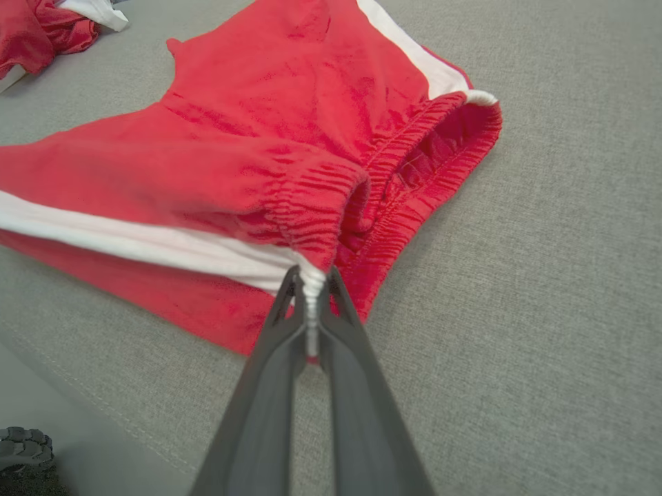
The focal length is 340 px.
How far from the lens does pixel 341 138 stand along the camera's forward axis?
0.194m

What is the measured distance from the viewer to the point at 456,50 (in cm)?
26.7

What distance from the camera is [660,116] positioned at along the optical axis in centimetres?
20.9

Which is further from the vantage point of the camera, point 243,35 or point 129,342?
point 243,35

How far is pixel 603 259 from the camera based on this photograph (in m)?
0.169

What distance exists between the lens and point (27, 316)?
0.742 ft

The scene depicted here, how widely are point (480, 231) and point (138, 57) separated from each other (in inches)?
15.56

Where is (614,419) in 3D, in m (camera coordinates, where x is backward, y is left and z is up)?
(-0.140, -0.112, -0.068)

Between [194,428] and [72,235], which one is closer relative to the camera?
[72,235]

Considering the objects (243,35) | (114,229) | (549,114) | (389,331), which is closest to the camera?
(114,229)

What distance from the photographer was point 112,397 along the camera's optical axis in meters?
0.191

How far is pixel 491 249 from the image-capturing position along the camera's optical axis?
0.179 meters

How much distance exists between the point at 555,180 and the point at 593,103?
0.072m

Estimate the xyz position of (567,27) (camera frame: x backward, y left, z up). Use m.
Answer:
(-0.271, -0.183, 0.171)

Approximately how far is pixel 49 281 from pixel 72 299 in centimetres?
3.1

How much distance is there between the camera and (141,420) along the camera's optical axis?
18.3 cm

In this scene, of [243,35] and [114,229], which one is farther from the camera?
[243,35]

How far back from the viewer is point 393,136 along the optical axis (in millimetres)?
183

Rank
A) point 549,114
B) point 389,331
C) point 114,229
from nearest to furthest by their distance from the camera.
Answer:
point 114,229, point 389,331, point 549,114

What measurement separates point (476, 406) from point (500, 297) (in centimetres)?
5.1

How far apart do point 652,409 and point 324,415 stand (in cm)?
13.2

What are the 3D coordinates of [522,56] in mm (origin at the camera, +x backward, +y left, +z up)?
(-253, -138, 138)
